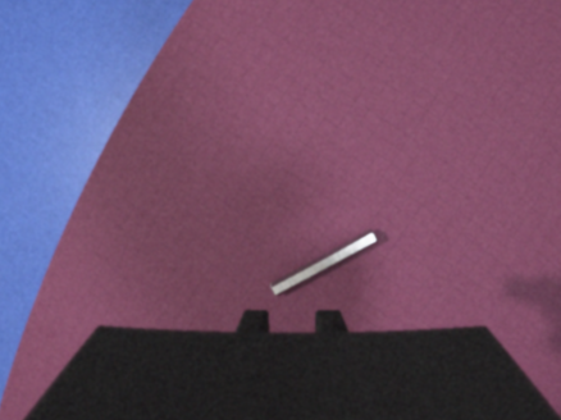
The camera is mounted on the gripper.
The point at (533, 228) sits 232 millimetres from the camera.
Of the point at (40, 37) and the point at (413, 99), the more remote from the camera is the point at (40, 37).
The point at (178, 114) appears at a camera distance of 273 millimetres.
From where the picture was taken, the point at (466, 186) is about 239 millimetres away.
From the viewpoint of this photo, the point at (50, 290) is 306 millimetres away.
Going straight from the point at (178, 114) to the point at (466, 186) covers 182 millimetres.
